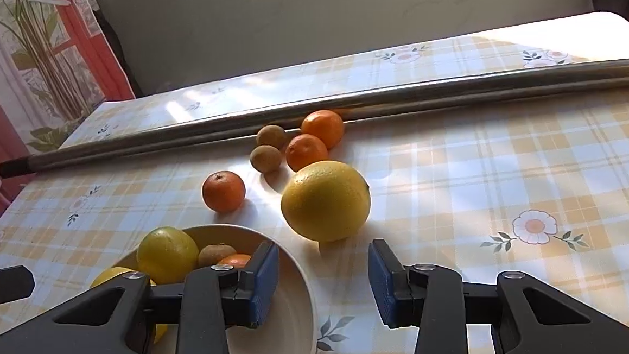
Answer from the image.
Seen from the camera, in which direction would pushing the yellow fruit at pixel (x=327, y=200) sideways first bring it nearer to the long metal rod at pixel (x=517, y=84): left or right?
(A) right
(B) left
A
If the arm must approach the yellow fruit at pixel (x=327, y=200) from the side without crossing over the long metal rod at pixel (x=517, y=84) in the image, should it come from the right or left?
(A) right
(B) left
B
Which side of the photo, top or bottom, should a crop start from so that the yellow fruit at pixel (x=327, y=200) disappears before the long metal rod at pixel (x=517, y=84)?
(A) bottom
(B) top
A
